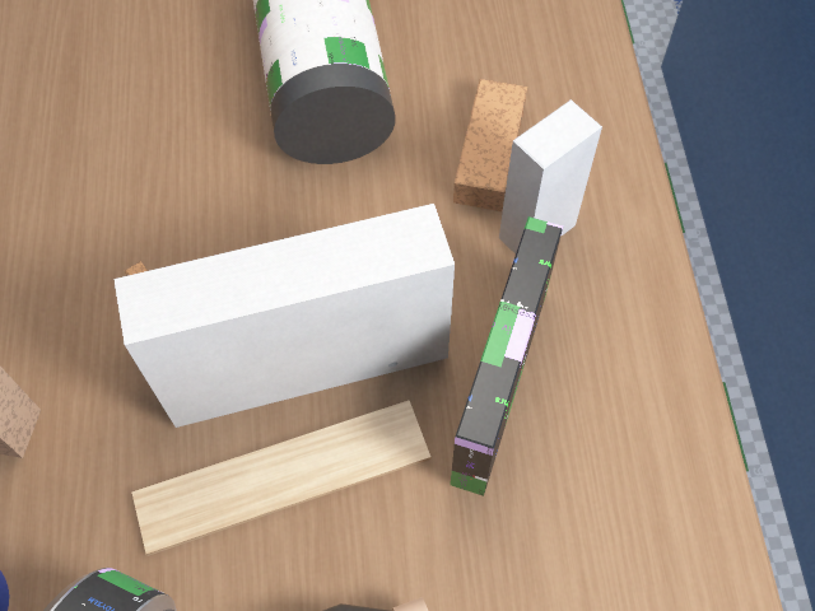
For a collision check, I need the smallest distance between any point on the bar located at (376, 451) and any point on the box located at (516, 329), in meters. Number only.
0.013

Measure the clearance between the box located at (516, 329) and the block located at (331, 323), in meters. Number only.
0.021

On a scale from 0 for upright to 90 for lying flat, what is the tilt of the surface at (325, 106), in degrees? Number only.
0

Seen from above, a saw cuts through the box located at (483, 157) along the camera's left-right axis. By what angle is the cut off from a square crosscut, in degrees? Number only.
13

